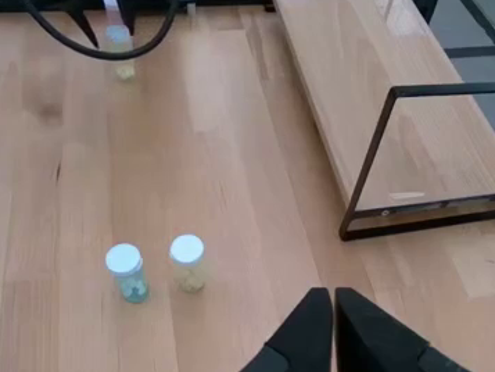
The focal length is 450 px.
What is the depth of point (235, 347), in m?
0.387
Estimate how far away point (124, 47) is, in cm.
56.3
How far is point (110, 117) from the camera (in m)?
0.515
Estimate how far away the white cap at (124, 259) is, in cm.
35.7
